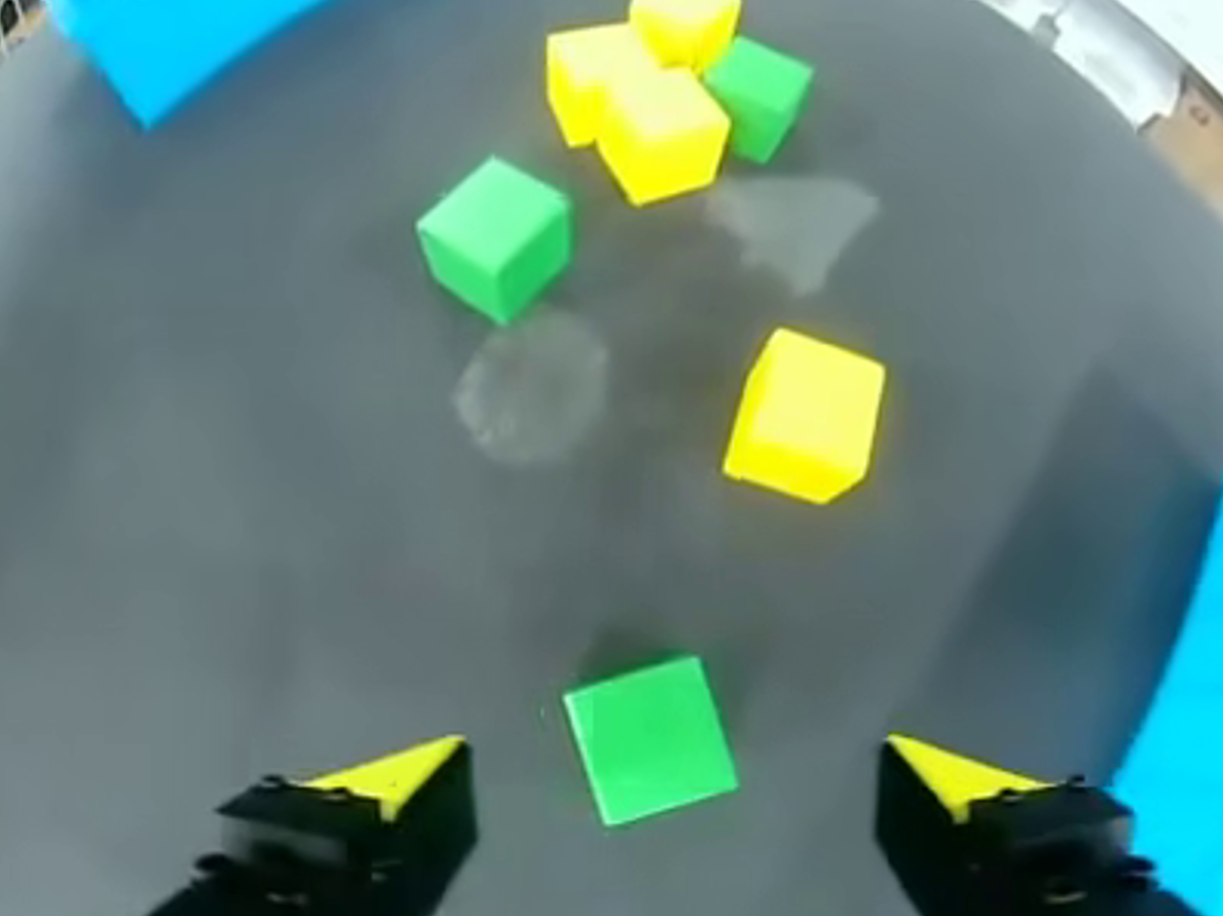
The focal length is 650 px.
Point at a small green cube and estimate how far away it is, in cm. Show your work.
Position in the image: (652, 739)
Opposite edges: (583, 761), (721, 718)
Apparent size = sqrt((721 - 583)**2 + (761 - 718)**2) = 145 px
Real size ~ 2.9 cm
Depth = focal length * real size / apparent size = 650 * 2.9 / 145 = 13.0 cm
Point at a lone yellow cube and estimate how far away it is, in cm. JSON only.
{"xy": [806, 413], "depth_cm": 14.9}
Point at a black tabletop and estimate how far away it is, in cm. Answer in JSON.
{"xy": [219, 511], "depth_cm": 14.9}
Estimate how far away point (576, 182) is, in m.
0.187
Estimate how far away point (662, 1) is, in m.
0.179
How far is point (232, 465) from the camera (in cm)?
15.2
